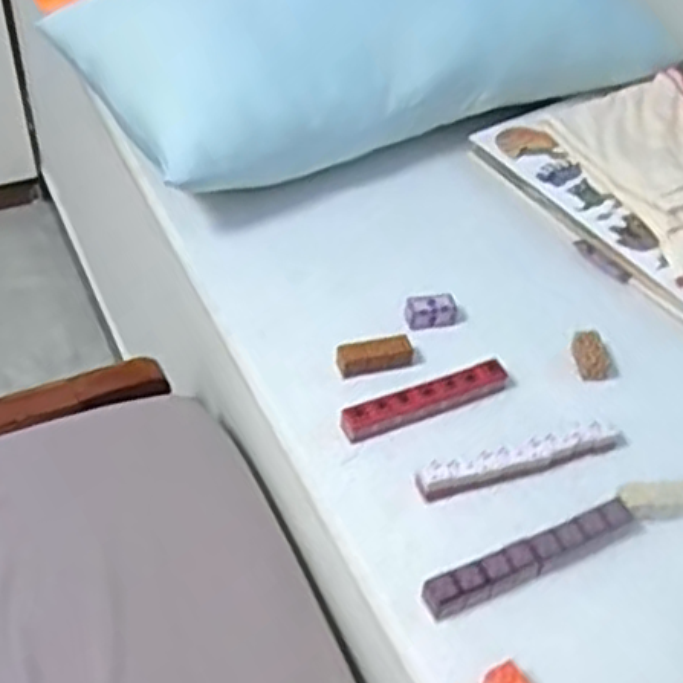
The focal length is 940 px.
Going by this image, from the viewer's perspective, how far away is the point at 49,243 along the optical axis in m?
2.221

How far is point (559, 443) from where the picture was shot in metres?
0.731

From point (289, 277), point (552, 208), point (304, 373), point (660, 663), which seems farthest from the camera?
point (552, 208)

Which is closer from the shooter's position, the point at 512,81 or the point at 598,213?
the point at 598,213

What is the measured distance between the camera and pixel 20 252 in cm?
218.2

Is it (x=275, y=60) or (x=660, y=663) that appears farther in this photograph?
(x=275, y=60)

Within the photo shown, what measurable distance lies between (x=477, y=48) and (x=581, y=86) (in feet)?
0.498

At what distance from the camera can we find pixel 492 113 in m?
1.074

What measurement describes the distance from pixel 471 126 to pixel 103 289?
1.796 meters

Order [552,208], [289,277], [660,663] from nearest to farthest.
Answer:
1. [660,663]
2. [289,277]
3. [552,208]

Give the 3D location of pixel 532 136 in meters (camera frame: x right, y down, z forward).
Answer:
(0.216, -0.231, 1.054)

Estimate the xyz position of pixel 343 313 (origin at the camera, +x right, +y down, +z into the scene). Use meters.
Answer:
(0.001, -0.025, 0.850)

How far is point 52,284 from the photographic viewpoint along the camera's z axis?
209.0 centimetres

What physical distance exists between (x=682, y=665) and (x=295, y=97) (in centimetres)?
61.9

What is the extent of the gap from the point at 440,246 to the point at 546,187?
0.164m

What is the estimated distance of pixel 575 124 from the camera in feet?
3.480

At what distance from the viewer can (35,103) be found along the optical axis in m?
2.212

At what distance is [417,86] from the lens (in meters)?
0.996

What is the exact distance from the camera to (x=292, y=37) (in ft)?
3.259

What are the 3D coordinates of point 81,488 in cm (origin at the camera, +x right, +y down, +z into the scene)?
(-28.7, 16.2, 105.2)

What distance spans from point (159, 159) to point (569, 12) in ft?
1.666

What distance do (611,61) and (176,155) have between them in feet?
1.749

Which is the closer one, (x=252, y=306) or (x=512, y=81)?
(x=252, y=306)
